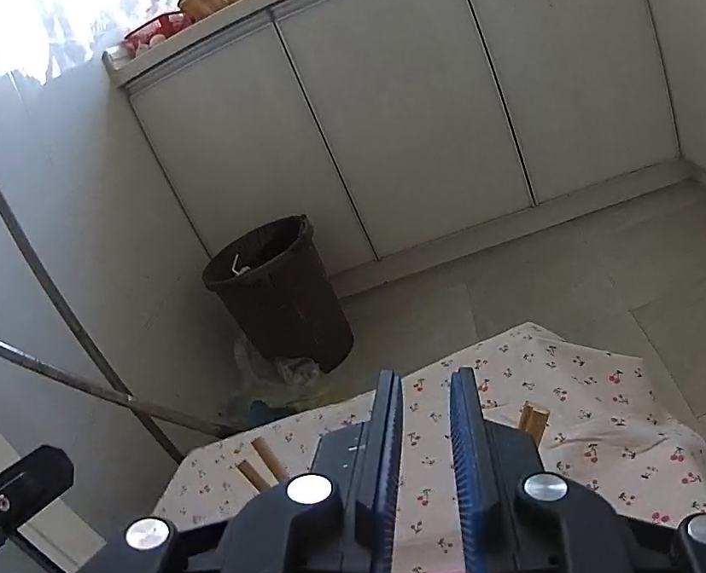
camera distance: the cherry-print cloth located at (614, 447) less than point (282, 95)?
yes
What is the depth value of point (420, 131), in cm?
112.1
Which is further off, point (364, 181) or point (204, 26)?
point (364, 181)
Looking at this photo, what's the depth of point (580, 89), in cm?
103.8
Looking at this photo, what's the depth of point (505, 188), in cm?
118.0
